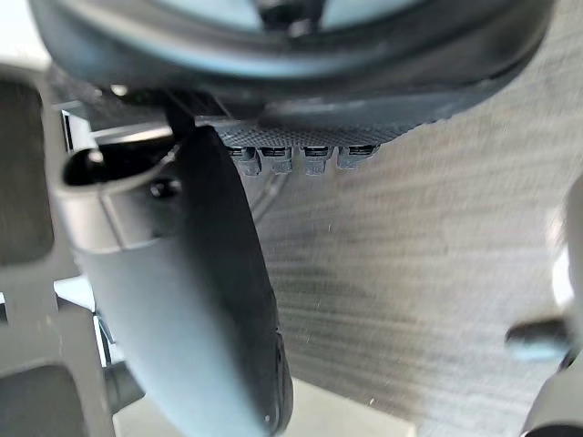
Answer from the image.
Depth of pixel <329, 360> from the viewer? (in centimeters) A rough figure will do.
82 cm.

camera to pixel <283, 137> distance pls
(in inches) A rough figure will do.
3 in.

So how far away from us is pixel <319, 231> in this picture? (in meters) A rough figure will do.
0.79 m.

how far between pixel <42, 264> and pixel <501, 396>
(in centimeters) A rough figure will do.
78 cm.

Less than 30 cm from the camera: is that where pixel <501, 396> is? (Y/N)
N.

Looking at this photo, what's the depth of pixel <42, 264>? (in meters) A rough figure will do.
0.29 m.

